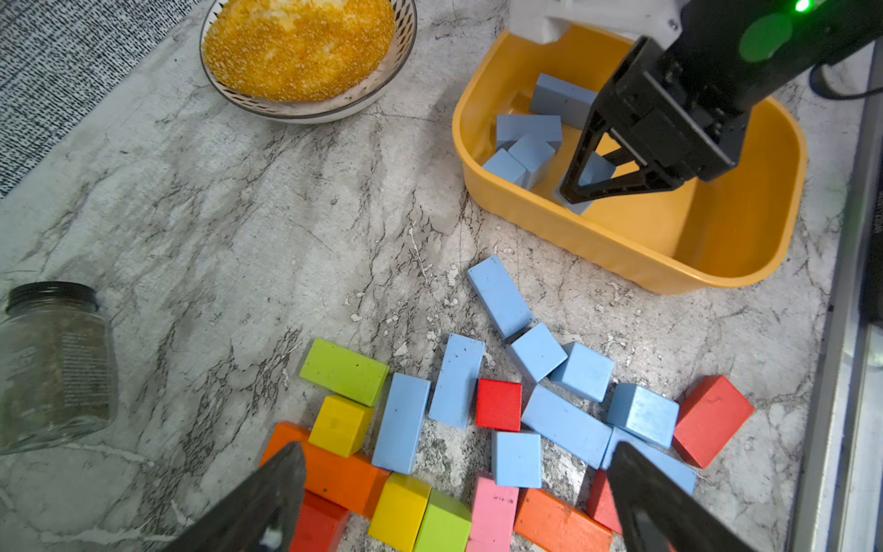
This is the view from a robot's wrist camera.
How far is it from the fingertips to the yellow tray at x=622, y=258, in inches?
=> 7.4 in, roughly.
